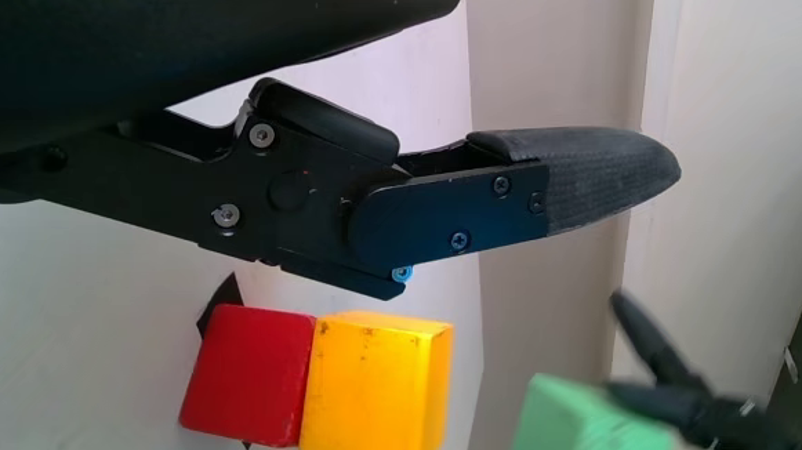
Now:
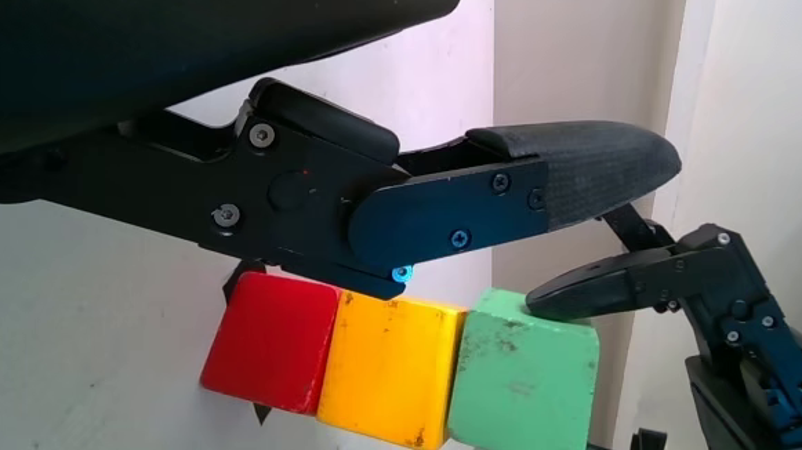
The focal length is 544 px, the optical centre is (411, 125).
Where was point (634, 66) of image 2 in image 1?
[607, 59]
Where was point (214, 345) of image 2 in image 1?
[191, 383]
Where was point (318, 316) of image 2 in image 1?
[293, 348]
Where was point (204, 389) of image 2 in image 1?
[183, 428]
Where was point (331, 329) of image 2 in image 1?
[308, 360]
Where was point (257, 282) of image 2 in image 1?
[231, 315]
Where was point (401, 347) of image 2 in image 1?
[378, 374]
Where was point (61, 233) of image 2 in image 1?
[19, 295]
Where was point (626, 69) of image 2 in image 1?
[599, 62]
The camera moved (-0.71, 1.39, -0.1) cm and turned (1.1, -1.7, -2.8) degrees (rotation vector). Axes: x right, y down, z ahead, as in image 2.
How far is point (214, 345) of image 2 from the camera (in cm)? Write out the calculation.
Same point in image 1: (191, 383)
Lens distortion: small
With the camera's turn undone = (191, 383) rotated by (-1.1, 1.7, 2.8) degrees = (195, 382)
Shift in y = 382 − 345 = 37 px
Pixels from centre = 382 − 125 = 257 px
Depth = (focal length × move down − pixels from centre × move ahead) ÷ shift = (544 × 1.39 − 257 × (-0.1)) ÷ 37 = (756.16 − (-25.7)) ÷ 37 = 781.86 ÷ 37 = 21.1 cm
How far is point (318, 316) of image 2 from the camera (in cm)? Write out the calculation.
Same point in image 1: (293, 348)
Lens distortion: small
With the camera's turn undone = (293, 348) rotated by (-1.1, 1.7, 2.8) degrees = (298, 353)
Shift in y = 353 − 316 = 37 px
Pixels from centre = 353 − 125 = 228 px
Depth = (focal length × move down − pixels from centre × move ahead) ÷ shift = (544 × 1.39 − 228 × (-0.1)) ÷ 37 = (756.16 − (-22.8)) ÷ 37 = 778.96 ÷ 37 = 21.1 cm
